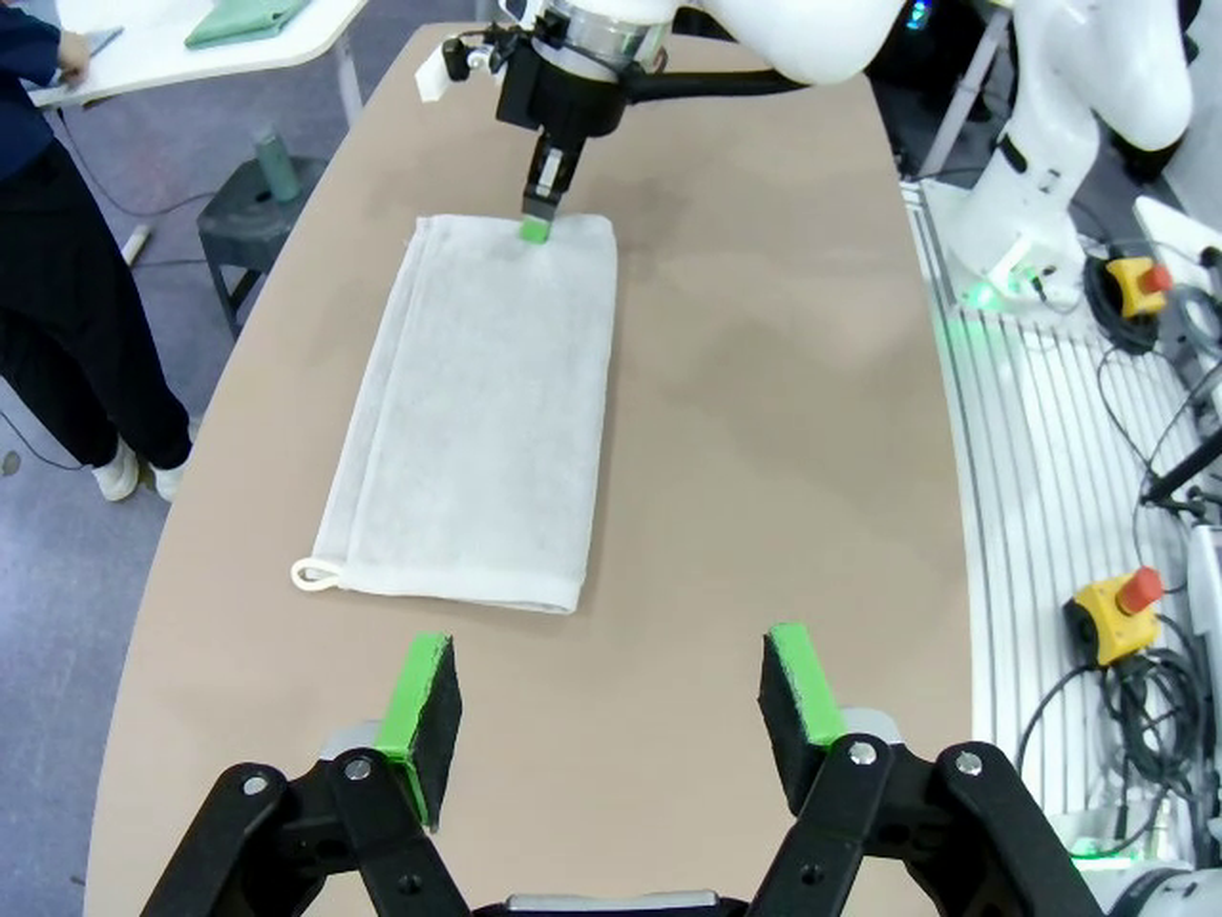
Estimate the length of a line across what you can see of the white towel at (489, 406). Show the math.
Physical span: about 18.7 cm
Edge pixels: (358, 393), (602, 418)
Span in the image = sqrt((602 - 358)^2 + (418 - 393)^2) = 245 px
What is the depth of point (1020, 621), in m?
0.591
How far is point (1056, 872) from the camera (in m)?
0.066
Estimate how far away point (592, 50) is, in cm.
38.5
